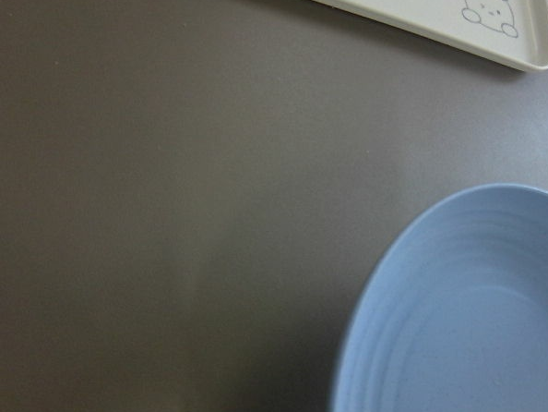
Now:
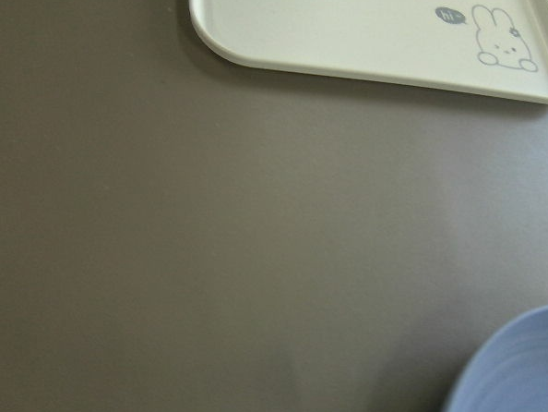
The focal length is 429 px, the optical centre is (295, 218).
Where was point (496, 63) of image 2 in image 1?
[479, 21]
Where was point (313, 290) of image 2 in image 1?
[258, 199]
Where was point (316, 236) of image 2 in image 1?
[270, 149]
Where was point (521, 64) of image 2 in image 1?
[503, 27]
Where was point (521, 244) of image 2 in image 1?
hidden
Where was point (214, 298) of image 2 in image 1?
[158, 189]
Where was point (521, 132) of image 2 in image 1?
[489, 92]
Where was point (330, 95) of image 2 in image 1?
[307, 18]
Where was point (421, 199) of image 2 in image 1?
[379, 135]
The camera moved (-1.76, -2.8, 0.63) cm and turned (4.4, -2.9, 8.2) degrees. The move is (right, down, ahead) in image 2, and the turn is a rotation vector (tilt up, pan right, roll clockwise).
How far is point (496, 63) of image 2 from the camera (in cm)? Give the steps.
Match in image 1: (479, 21)
Lens distortion: small
Without the rotation = (479, 21) rotated by (-4.4, 2.9, -8.2) degrees = (471, 31)
Shift in y = 31 − 63 = -32 px
Pixels from centre = 31 − 218 = -187 px
Depth = (focal length × move down − pixels from centre × move ahead) / shift = (429 × (-2.8) − (-187) × 0.63) / (-32) = (-1201.2 − (-117.81)) / (-32) = -1083.39 / (-32) = 33.9 cm
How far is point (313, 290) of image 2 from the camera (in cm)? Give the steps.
Match in image 1: (258, 199)
Lens distortion: small
Without the rotation = (258, 199) rotated by (-4.4, 2.9, -8.2) degrees = (280, 236)
Shift in y = 236 − 290 = -54 px
Pixels from centre = 236 − 218 = 18 px
Depth = (focal length × move down − pixels from centre × move ahead) / shift = (429 × (-2.8) − 18 × 0.63) / (-54) = (-1201.2 − 11.34) / (-54) = -1212.54 / (-54) = 22.5 cm
